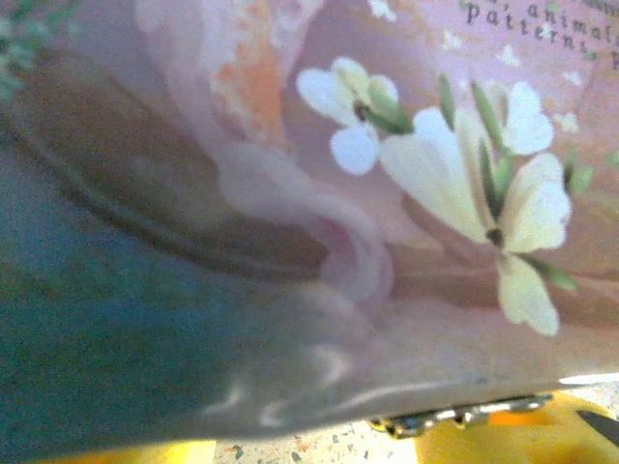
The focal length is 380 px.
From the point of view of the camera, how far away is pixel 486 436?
0.06m

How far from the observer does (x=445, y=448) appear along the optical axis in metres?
0.07

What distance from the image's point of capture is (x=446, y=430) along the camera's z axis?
6.5 cm

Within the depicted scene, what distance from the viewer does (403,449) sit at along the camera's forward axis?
0.12 meters

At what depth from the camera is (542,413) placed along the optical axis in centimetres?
6.3

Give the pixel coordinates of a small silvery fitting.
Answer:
(455, 418)

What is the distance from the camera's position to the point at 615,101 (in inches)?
2.19
